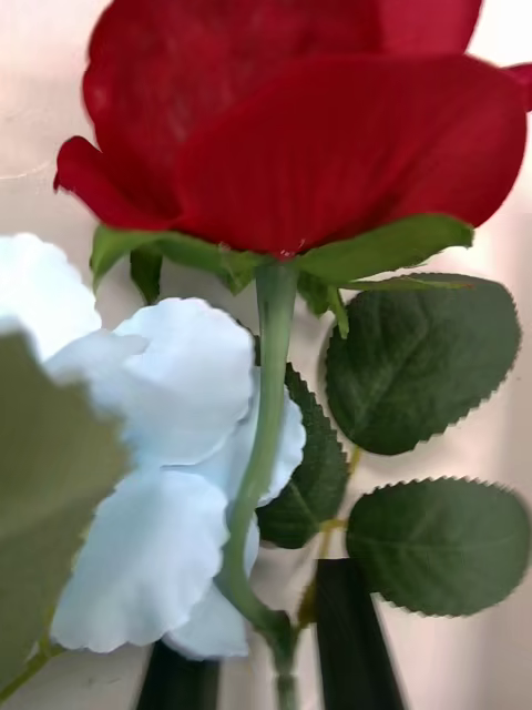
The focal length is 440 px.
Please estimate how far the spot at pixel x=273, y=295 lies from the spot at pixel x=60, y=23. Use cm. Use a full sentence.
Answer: A string stretched from the spot at pixel x=273, y=295 to the spot at pixel x=60, y=23 would measure 8.6 centimetres.
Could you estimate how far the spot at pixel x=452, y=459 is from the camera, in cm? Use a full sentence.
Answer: The camera is separated from the spot at pixel x=452, y=459 by 12.7 centimetres.
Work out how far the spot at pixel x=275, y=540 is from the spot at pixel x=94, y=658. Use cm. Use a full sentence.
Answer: Taking depth into account, the spot at pixel x=275, y=540 and the spot at pixel x=94, y=658 are 4.8 centimetres apart.
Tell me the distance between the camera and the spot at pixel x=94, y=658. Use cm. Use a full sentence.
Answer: In camera coordinates, the spot at pixel x=94, y=658 has a depth of 9.7 centimetres.
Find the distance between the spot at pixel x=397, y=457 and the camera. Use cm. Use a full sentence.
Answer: The range from the camera to the spot at pixel x=397, y=457 is 12.2 centimetres.
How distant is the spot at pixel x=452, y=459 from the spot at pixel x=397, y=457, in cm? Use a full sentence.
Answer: distance from the spot at pixel x=397, y=457 to the spot at pixel x=452, y=459 is roughly 1.9 centimetres
